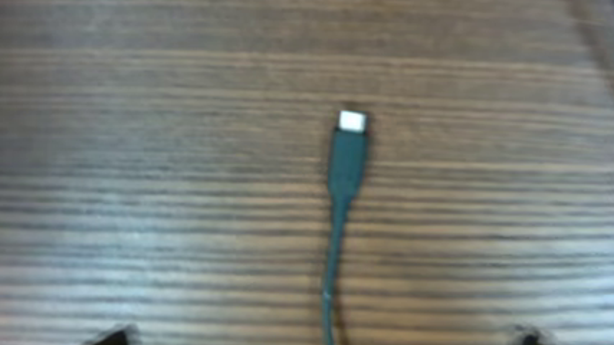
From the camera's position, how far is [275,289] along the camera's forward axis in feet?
0.626

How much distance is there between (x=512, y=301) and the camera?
18.5 centimetres

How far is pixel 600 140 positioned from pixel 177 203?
0.510ft

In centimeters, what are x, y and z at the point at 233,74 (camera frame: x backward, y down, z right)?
(-16.1, -3.3, -2.5)

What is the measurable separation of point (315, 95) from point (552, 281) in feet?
0.392

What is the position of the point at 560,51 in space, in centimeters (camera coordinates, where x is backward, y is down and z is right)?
(-15.0, -4.0, 8.3)

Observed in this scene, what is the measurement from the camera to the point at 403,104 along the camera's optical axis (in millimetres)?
160

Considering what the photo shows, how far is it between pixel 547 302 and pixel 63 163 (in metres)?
0.197

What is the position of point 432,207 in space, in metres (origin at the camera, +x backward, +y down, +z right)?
(-0.173, 0.013, 0.047)

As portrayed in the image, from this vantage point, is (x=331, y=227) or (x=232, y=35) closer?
(x=232, y=35)

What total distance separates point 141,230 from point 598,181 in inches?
6.82

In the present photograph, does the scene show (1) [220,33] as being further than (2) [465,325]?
No

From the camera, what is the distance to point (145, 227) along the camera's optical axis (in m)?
0.184

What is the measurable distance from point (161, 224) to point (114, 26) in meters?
0.074

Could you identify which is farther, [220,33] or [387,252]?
[387,252]

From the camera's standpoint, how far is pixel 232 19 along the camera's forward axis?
0.154m

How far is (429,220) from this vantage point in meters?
0.175

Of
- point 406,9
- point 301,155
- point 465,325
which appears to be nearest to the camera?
point 406,9

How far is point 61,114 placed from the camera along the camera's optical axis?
6.69 inches

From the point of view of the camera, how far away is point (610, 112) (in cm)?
15.6

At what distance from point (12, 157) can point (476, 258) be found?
7.12 inches

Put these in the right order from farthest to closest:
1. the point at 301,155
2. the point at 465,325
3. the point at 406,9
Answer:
the point at 465,325 > the point at 301,155 > the point at 406,9

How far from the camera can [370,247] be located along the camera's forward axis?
0.594ft
